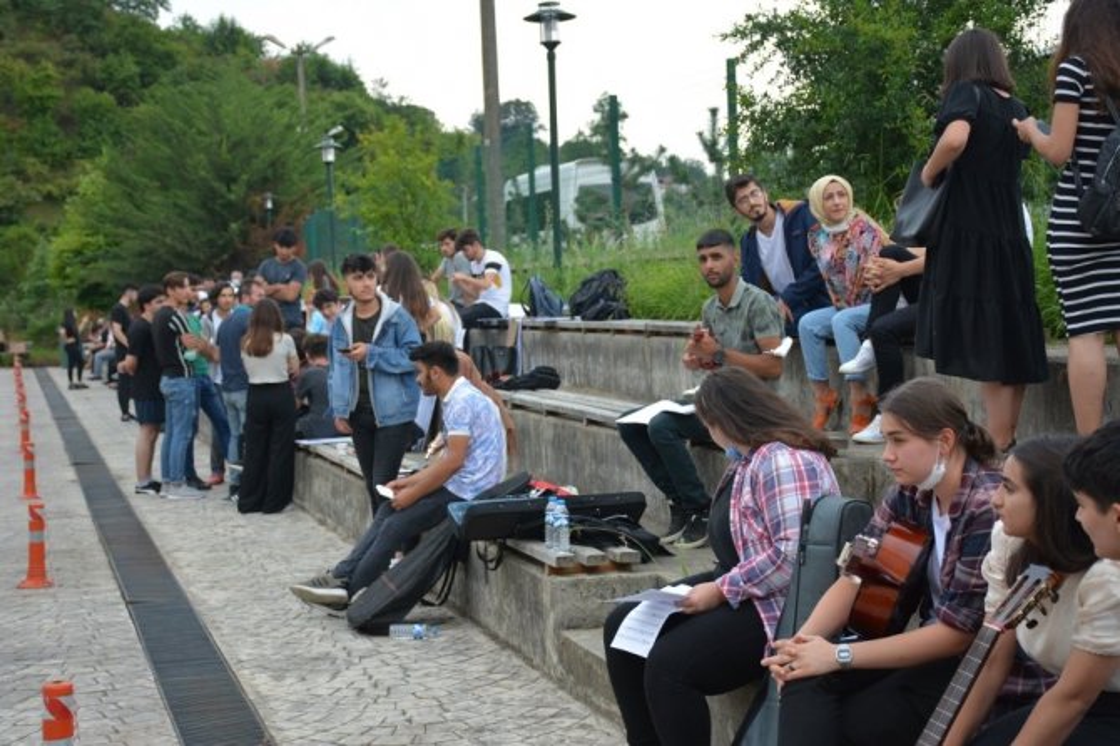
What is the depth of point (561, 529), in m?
8.109
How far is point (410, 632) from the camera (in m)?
9.109
